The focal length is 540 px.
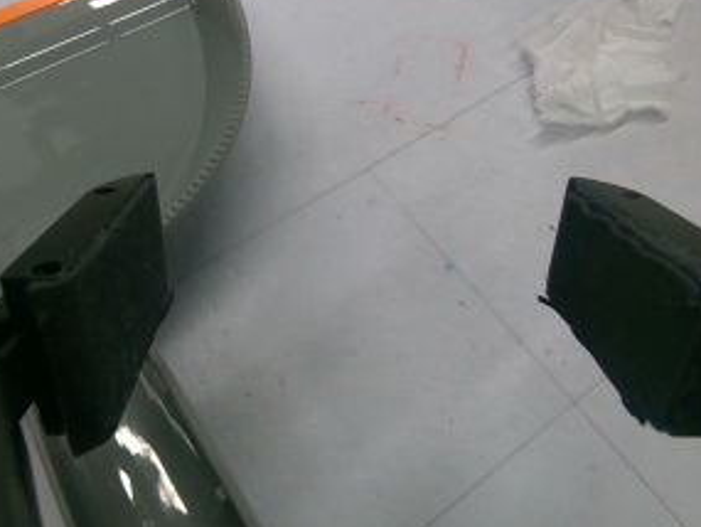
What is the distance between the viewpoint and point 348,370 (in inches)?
5.77

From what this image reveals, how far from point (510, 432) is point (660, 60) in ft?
0.50

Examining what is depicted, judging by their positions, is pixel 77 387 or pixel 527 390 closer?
pixel 77 387

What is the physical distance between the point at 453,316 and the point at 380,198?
0.04m

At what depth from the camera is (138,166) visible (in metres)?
0.17

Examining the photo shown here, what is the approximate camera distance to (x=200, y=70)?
0.19 meters

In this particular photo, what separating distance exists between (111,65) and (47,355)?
153 mm

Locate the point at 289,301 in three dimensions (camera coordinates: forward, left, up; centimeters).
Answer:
(15.5, 1.8, -1.1)

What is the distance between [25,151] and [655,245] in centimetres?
18.4

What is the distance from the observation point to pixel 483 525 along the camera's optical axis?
5.16 inches

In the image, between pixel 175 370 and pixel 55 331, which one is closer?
pixel 55 331

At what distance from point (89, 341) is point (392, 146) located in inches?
5.09

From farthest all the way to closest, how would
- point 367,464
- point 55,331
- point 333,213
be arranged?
point 333,213
point 367,464
point 55,331

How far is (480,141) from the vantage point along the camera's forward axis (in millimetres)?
183

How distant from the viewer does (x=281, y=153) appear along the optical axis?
178 mm

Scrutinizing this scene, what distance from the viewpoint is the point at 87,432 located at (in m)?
0.08

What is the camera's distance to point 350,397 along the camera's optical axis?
144 millimetres

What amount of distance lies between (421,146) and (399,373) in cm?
7.8

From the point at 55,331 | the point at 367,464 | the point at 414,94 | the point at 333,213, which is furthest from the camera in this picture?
the point at 414,94

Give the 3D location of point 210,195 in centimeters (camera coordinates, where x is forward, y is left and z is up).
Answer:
(17.0, 4.5, 2.2)

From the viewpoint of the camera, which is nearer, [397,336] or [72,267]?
[72,267]

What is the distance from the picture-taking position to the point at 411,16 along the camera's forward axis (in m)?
0.21

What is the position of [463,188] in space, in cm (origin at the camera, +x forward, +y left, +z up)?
(17.4, -3.6, 2.4)
